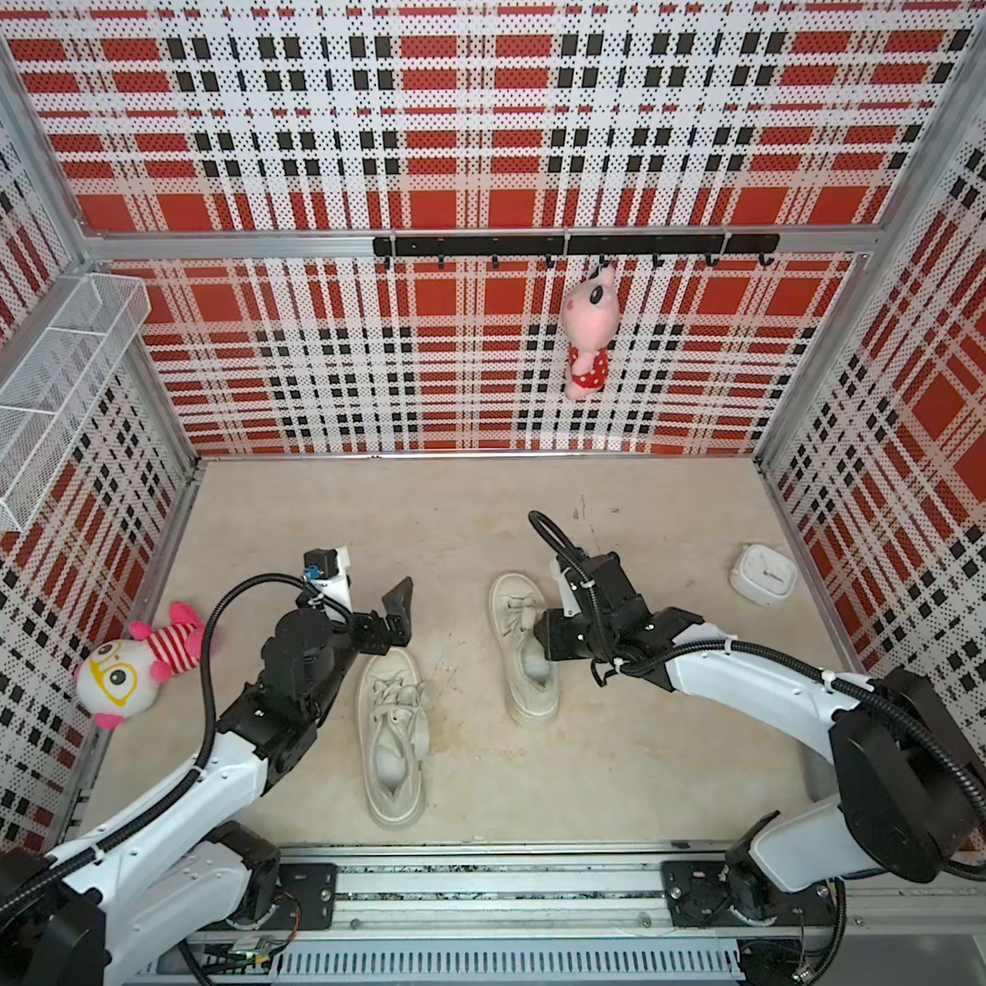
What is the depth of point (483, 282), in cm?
99.1
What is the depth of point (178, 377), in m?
1.13
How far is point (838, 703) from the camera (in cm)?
47.5
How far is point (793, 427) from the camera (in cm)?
117.1
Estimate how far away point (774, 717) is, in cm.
52.7
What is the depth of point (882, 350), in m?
0.95
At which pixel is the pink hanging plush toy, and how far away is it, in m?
(590, 315), 0.927 m
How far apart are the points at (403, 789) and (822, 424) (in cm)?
95.2
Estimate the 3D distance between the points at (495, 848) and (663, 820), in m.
0.23
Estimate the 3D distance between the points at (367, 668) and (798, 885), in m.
0.57
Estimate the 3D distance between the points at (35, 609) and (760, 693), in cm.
88.5
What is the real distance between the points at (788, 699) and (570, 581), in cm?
26.2
